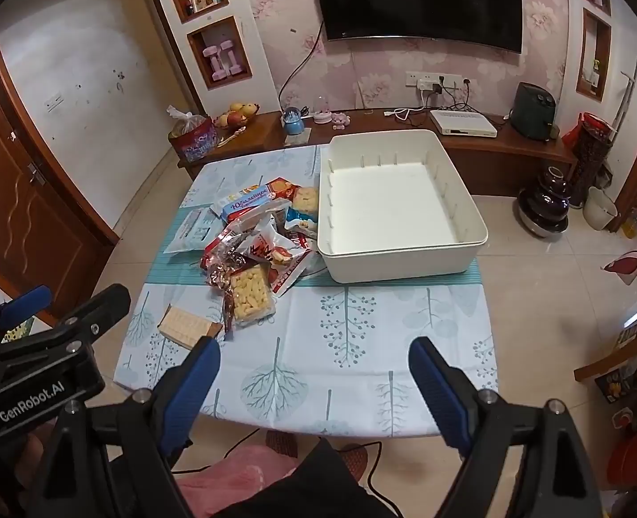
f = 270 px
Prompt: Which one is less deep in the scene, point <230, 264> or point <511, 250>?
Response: point <230, 264>

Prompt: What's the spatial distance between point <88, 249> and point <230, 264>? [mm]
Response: 2008 millimetres

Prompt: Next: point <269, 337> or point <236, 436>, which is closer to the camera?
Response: point <269, 337>

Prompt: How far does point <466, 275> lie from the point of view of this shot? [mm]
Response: 389 millimetres

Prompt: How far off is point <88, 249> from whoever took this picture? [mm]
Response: 1579 millimetres

